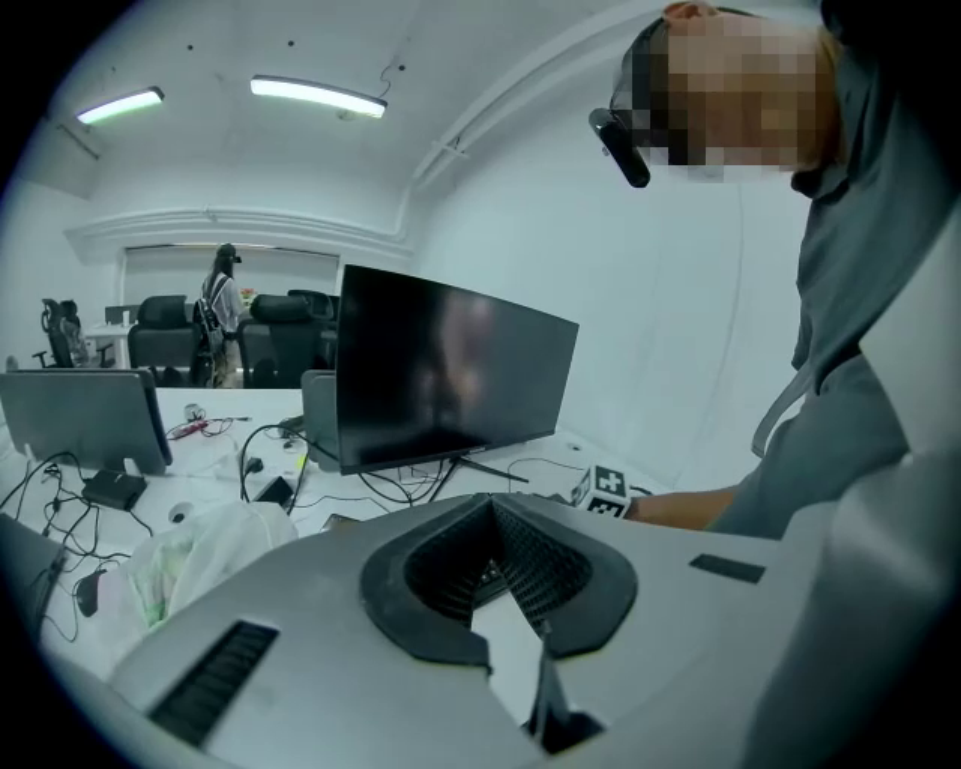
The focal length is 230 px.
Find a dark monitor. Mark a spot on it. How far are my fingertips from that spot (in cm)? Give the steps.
Where the fingertips would meet: at (499, 486), depth ≈ 11.0 cm
Dark monitor: at (445, 376), depth ≈ 44.2 cm
Ahead = object depth - fingertip depth = 44.2 - 11.0 = 33.2 cm
Right of the fingertips ≈ -8.4 cm
Down from the fingertips ≈ -6.7 cm
Straight-line distance = sqrt(ahead^2 + right^2 + down^2) = sqrt(33.2^2 + (-8.4)^2 + (-6.7)^2) = 34.9 cm
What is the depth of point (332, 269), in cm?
262.2
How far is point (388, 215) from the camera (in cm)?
240.4
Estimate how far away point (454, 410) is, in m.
0.477
